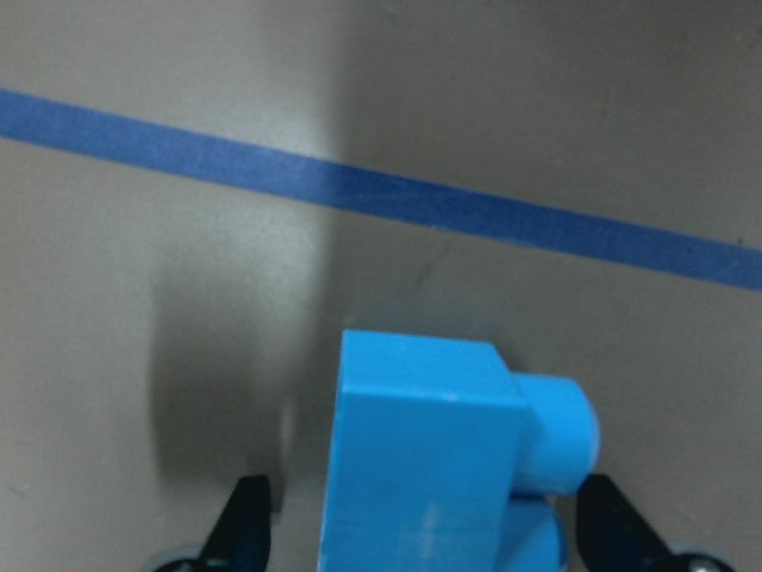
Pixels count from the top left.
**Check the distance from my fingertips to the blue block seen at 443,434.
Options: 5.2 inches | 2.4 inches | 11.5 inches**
2.4 inches

